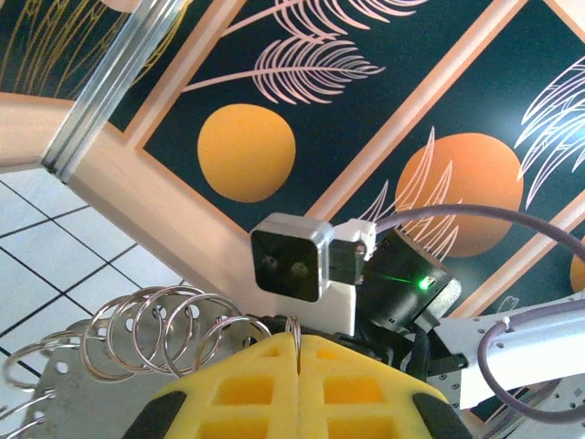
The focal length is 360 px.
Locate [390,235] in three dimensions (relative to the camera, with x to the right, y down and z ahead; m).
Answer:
(0.075, 0.011, 0.273)

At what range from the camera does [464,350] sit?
0.300 metres

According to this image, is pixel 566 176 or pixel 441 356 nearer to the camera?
pixel 441 356

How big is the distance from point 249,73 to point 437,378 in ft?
1.767

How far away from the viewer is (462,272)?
690 mm

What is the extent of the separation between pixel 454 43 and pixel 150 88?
521 mm

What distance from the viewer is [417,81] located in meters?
0.607

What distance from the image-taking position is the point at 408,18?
0.583 metres

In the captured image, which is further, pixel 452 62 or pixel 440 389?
pixel 452 62

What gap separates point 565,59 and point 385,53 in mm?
292

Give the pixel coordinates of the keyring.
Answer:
(155, 329)

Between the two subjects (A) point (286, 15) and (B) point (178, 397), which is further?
(A) point (286, 15)

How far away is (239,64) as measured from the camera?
0.616 meters

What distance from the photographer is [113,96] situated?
62.7cm

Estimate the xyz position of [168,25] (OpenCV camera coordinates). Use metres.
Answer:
(-0.204, -0.329, 0.600)

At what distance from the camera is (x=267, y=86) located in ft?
2.044

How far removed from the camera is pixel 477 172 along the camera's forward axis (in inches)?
25.21

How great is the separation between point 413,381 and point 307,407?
22mm
